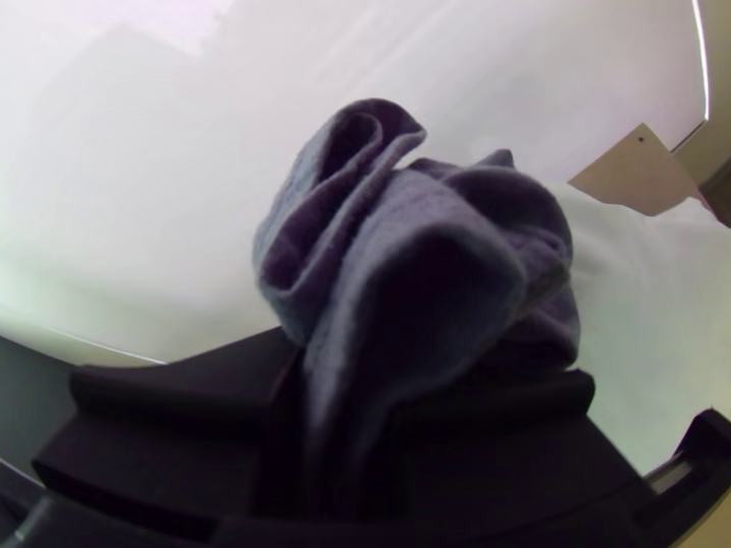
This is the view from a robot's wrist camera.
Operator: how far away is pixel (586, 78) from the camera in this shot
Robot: 38.1 cm.
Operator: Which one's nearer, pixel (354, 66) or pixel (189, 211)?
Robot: Pixel (354, 66).
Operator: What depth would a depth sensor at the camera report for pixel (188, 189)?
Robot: 48.0 cm.
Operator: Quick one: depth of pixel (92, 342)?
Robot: 99.0 cm.
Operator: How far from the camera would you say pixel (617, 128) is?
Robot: 45.5 cm.
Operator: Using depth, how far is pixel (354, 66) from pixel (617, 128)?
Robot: 47.3 cm.
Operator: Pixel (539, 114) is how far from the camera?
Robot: 43.7 cm.
